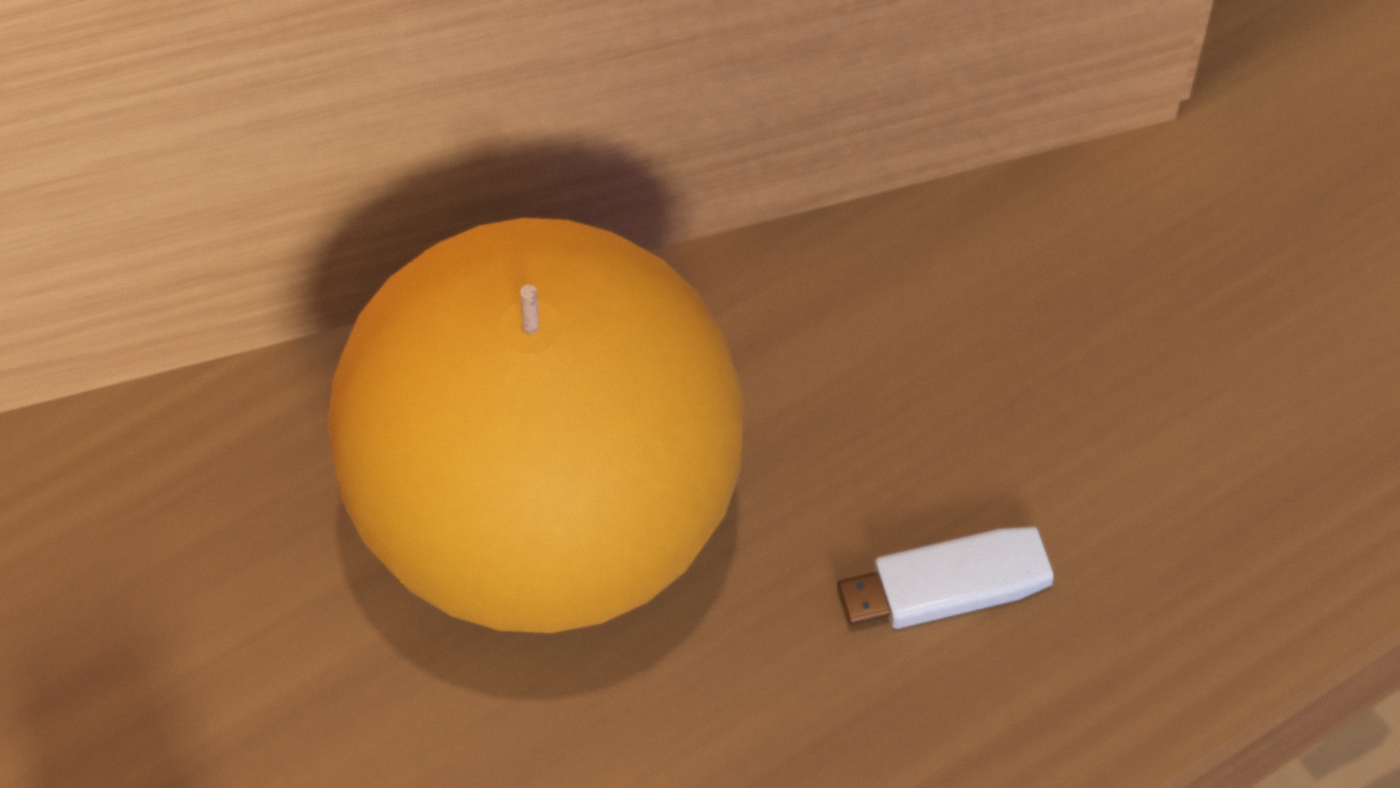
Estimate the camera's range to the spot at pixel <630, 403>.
49.5 cm
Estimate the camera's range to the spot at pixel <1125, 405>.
56.1 cm
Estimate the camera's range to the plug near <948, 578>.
53.8 cm
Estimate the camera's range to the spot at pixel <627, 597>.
51.0 cm
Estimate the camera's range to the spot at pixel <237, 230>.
53.3 cm
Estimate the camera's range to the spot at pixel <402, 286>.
51.0 cm
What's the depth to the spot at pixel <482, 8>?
50.1 cm
